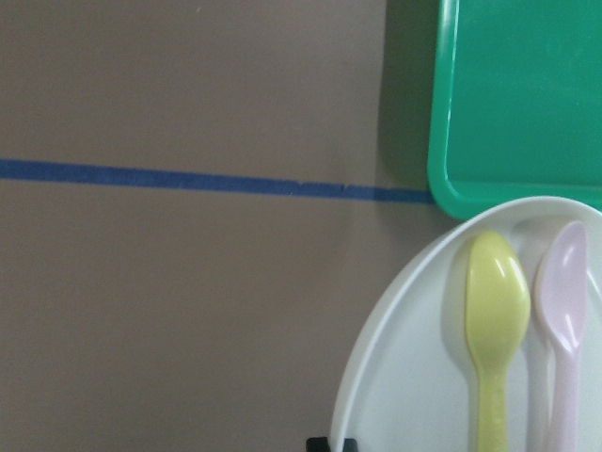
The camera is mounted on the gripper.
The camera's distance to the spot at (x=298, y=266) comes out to 288 mm.
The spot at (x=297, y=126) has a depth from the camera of 277 mm.
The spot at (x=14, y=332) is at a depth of 233 mm.
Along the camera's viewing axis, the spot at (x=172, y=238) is 257 mm out.
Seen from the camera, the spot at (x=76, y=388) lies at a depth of 248 mm.
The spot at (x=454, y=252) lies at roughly 176 mm from the camera.
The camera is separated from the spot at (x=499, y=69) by 327 mm.
